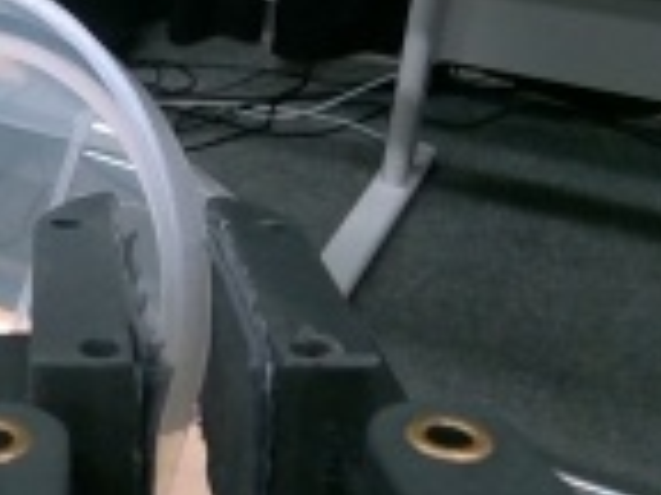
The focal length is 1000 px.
what depth is the spot at (530, 52) at
No need to be exact. Tell me briefly.

1.6 m from the camera.

Compared with the spot at (447, 75), is the spot at (617, 327) closer to the camera?

Yes

In the actual world, the spot at (530, 52) is how far from the spot at (392, 291)? No need to be exact. Answer in a sentence.

It comes to 0.4 m.

How much distance separates the camera from the spot at (153, 57)? No need to be exact. Tell me briefly.

Depth: 2.0 m.

